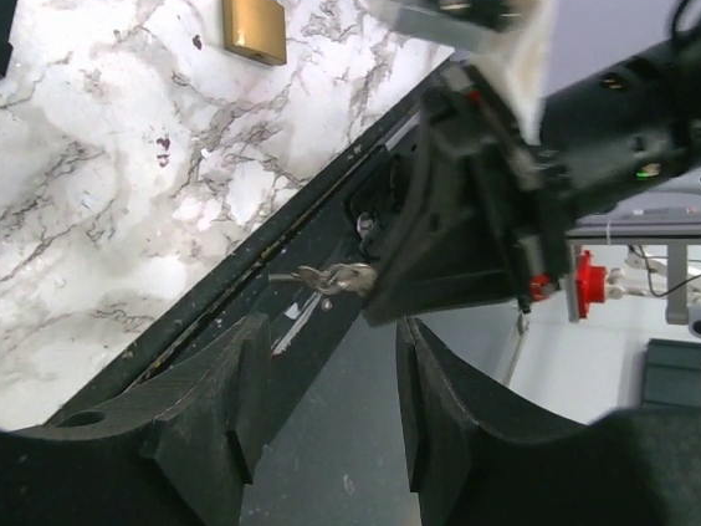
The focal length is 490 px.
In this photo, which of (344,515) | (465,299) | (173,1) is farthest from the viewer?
(344,515)

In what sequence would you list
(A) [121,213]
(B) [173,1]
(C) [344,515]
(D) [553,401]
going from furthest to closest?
(D) [553,401] > (C) [344,515] > (B) [173,1] > (A) [121,213]

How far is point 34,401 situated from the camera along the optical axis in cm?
26.1

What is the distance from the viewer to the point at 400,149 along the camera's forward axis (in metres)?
0.571

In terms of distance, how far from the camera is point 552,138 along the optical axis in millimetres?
192

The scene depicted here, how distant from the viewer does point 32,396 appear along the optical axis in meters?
0.260

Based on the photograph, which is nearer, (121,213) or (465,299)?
(465,299)

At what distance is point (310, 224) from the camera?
451 millimetres

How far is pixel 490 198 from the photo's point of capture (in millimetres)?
190

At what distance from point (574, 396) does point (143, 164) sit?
2642 mm

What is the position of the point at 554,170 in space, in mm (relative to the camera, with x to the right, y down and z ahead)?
(72, -32, 170)

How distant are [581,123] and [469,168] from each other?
0.052 meters

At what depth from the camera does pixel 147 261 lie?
1.030 ft

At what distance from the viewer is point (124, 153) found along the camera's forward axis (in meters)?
0.299

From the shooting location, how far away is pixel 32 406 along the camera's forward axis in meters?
0.260

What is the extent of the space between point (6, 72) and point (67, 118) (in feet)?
0.149

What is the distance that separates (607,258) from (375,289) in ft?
4.607

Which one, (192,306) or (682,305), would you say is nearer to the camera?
(192,306)

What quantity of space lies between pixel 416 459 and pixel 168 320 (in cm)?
26.0

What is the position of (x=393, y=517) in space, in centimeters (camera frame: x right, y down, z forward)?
(5.3, 31.3, 59.2)

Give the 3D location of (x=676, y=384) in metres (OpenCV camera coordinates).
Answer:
(1.578, 0.589, 2.314)

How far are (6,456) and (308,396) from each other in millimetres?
420

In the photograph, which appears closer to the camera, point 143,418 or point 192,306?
point 143,418
